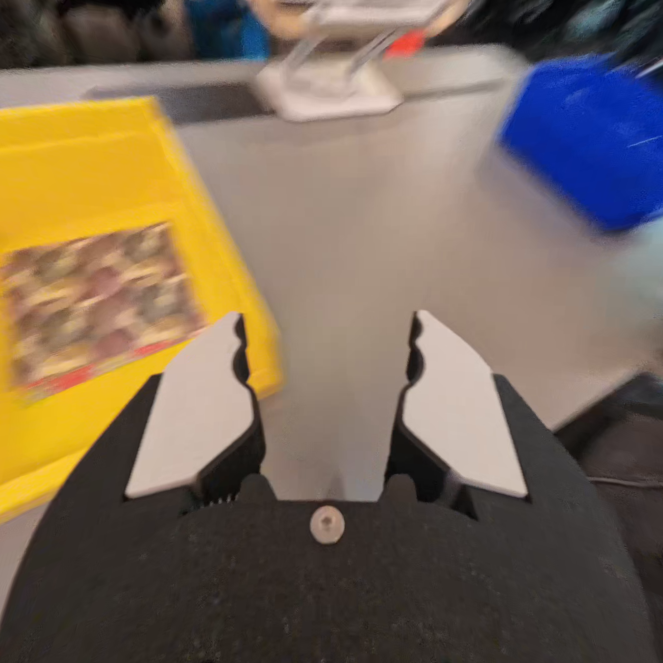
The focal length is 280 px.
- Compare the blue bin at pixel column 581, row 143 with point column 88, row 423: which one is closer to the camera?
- Point column 88, row 423.
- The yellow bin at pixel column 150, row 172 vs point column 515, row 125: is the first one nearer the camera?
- Yep.
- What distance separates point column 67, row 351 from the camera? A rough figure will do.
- 25 cm.
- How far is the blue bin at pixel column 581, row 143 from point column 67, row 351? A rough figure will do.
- 70 cm.
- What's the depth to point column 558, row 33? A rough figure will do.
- 267 cm.
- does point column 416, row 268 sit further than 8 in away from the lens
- Yep.
